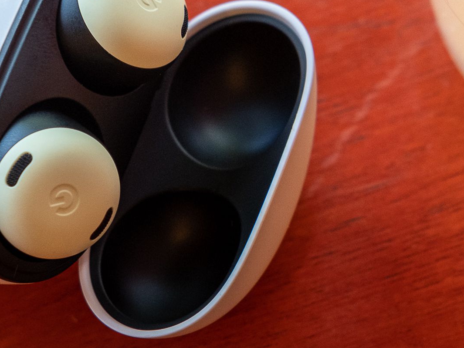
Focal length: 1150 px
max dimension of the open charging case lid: 2.5 inches
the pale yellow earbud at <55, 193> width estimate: 0.8 inches
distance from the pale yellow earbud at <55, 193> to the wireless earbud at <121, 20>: 1.2 inches
